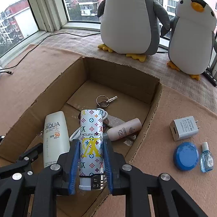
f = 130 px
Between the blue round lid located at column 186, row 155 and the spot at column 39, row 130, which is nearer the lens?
the blue round lid located at column 186, row 155
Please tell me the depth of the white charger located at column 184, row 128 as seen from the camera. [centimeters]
about 18.9 centimeters
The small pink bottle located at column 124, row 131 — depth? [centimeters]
about 18.7 centimeters
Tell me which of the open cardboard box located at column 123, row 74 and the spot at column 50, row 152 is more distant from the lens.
the open cardboard box located at column 123, row 74
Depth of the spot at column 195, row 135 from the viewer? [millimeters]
about 202 millimeters
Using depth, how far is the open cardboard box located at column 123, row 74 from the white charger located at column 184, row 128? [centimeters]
about 14.4 centimeters
